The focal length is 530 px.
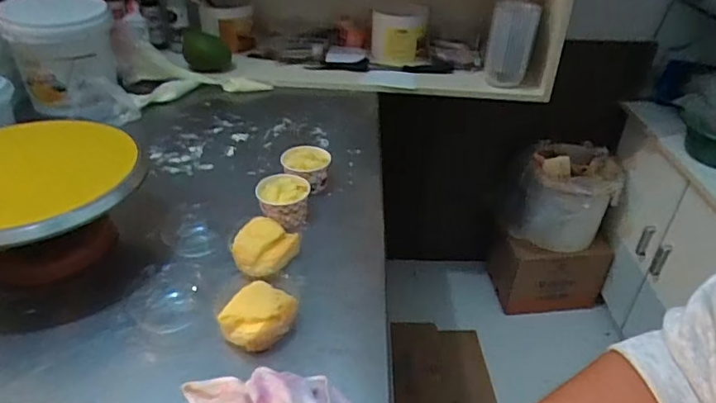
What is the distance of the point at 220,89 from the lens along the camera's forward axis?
118.1 cm

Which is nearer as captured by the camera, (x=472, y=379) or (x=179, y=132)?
(x=179, y=132)

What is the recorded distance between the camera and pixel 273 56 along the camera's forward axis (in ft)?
4.458

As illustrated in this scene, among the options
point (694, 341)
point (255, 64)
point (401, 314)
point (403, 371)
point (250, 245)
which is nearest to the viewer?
point (694, 341)

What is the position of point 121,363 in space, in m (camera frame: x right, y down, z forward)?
(-0.270, 0.186, 0.608)

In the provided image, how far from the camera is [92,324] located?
652mm

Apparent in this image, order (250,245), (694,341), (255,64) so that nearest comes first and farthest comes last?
(694,341), (250,245), (255,64)

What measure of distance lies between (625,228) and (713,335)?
5.070 ft

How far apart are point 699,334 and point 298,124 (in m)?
0.868

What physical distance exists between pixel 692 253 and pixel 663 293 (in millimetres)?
162

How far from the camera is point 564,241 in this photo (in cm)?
169.3

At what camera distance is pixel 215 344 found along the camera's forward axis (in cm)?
61.8

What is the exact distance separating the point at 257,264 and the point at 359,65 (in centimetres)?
76.0

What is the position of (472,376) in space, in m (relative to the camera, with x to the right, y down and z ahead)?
(0.343, 0.524, 1.595)

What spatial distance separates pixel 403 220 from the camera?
189.9 centimetres

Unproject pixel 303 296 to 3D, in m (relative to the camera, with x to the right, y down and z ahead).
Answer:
(-0.070, 0.121, 0.681)

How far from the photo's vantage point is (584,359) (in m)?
1.705

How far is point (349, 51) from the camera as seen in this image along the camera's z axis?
1326 mm

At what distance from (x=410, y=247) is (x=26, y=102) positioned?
133.5 centimetres

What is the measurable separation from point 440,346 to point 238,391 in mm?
1268

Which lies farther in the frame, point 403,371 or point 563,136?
point 563,136

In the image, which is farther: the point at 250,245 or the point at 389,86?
the point at 389,86

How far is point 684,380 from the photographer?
0.994 feet
